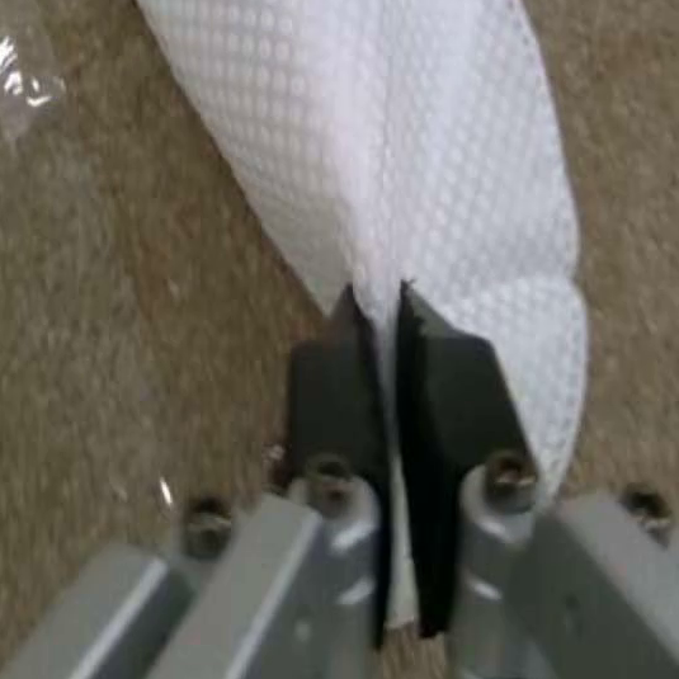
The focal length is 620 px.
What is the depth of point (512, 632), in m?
0.09
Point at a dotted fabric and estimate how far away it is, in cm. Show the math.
Position in the image: (336, 17)
Edges: (257, 213), (543, 70)
Size in pixels = √((543 − 257)² + (213 − 70)²) = 320 px
True size ≈ 7.7 cm
Distance from the camera = focal length × true size ÷ size in pixels = 620 × 7.7 ÷ 320 = 14.9 cm
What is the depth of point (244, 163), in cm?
14.4
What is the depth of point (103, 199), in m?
0.15
